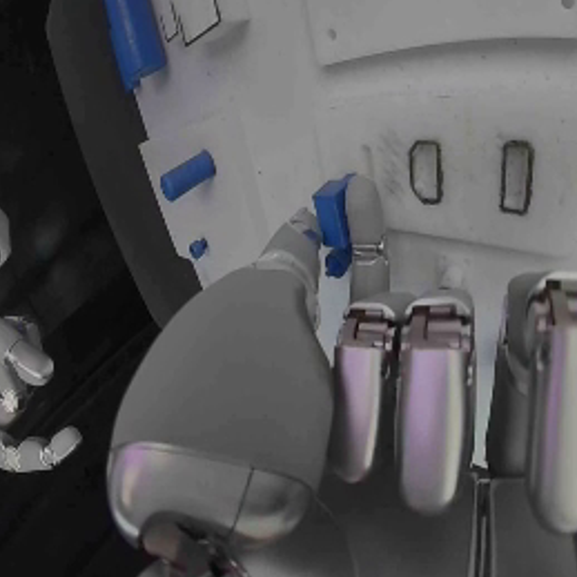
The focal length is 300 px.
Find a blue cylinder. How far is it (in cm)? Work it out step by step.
Pixel: (194, 172)
Edges: (163, 190), (212, 159)
Apparent size = sqrt((212 - 163)^2 + (190 - 159)^2) = 58 px
Actual size: about 3.6 cm
Depth = focal length * actual size / apparent size = 300 * 3.6 / 58 = 18.6 cm
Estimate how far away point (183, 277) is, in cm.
35.6
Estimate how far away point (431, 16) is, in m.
0.088
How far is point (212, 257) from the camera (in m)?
0.248
